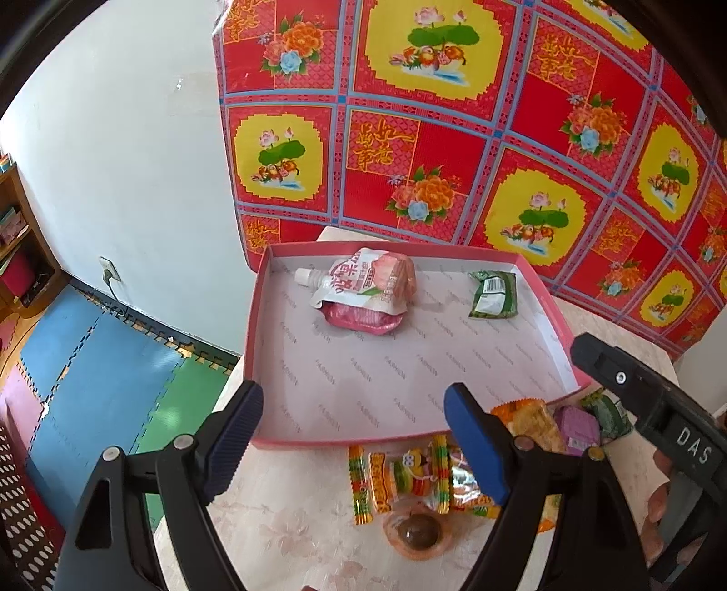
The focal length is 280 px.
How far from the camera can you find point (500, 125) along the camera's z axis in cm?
18.2

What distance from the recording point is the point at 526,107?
159 millimetres

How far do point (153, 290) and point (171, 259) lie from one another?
0.205 meters

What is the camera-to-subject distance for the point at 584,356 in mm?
104

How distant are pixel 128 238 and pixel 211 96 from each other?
17.50 inches

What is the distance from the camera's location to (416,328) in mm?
232

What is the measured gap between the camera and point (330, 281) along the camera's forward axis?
0.733 feet

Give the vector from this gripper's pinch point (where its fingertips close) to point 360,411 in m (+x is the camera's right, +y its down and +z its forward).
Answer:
(0.006, 0.035, 0.052)

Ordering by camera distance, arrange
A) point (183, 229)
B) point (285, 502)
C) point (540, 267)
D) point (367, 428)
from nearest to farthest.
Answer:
point (285, 502) < point (367, 428) < point (540, 267) < point (183, 229)

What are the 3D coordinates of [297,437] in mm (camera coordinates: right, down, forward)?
(-36, 83, 167)

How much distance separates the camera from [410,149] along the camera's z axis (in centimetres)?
22.8

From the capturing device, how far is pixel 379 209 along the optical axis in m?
0.291

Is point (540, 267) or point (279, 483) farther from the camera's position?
point (540, 267)

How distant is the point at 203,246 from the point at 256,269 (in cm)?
11.7

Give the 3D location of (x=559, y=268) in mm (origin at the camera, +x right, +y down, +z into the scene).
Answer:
(252, -51, 266)

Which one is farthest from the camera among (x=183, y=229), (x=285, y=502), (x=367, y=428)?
(x=183, y=229)

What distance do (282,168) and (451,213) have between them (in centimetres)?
19.2

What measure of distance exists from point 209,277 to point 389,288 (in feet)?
1.355

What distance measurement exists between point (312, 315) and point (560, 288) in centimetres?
30.9

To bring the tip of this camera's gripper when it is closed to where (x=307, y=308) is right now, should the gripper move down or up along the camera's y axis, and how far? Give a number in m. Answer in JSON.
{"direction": "up", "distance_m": 0.036}

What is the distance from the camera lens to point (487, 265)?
11.21 inches

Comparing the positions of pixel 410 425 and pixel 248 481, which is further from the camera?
pixel 410 425

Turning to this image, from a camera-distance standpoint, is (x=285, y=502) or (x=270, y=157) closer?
(x=285, y=502)

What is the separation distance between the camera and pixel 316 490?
146mm

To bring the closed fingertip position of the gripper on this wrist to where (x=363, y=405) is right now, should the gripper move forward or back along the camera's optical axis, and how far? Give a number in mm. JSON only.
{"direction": "forward", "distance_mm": 55}

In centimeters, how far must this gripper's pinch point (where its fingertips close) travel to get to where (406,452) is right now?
6.2

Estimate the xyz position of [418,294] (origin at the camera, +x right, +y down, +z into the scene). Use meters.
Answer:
(0.063, -0.015, 0.258)
